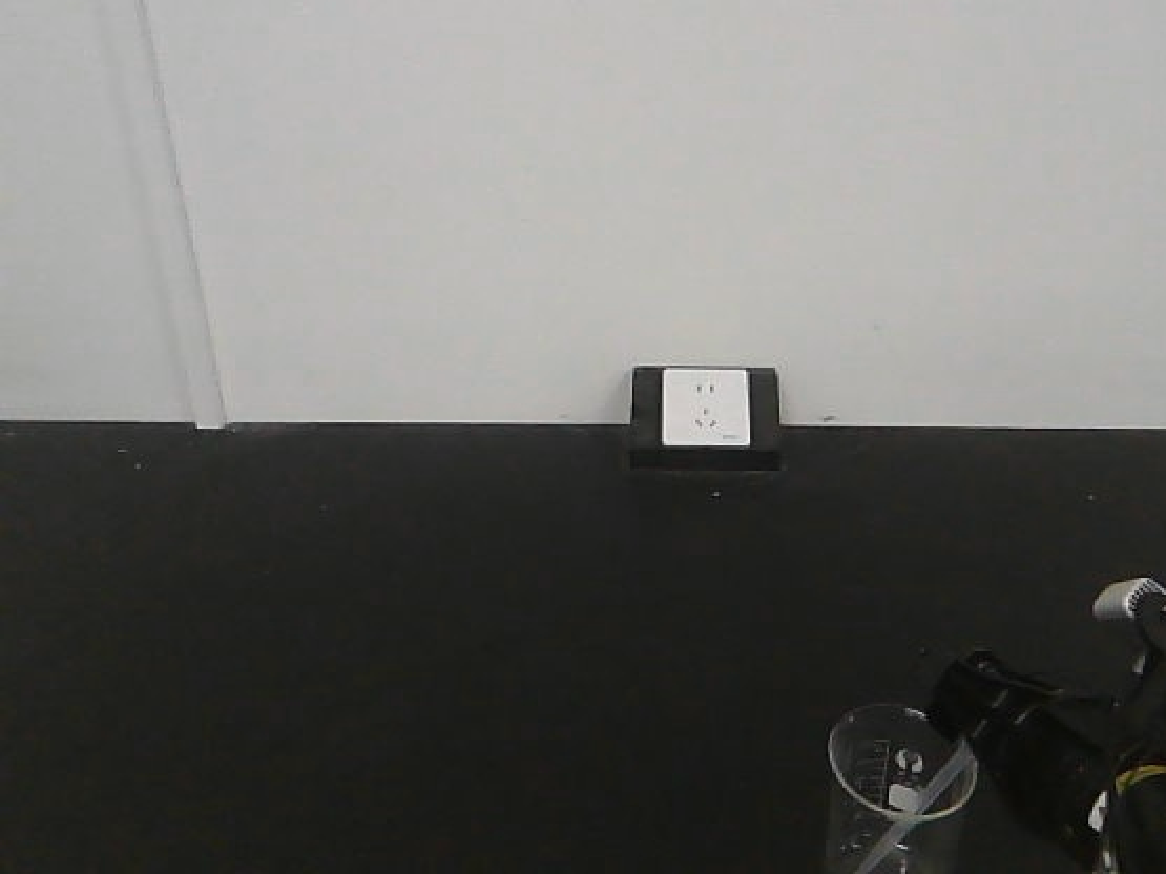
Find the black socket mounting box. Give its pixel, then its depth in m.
(765, 452), 0.990 m
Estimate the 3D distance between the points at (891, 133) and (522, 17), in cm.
35.3
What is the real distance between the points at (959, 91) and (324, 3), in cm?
57.9
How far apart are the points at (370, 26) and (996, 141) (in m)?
0.586
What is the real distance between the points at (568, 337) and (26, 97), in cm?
54.3
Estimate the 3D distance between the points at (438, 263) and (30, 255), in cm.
40.3
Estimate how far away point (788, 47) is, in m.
0.922
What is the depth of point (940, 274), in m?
1.006
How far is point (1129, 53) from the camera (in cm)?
92.7
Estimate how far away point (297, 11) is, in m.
0.918
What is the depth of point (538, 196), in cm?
98.3
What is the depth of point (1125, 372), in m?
1.066
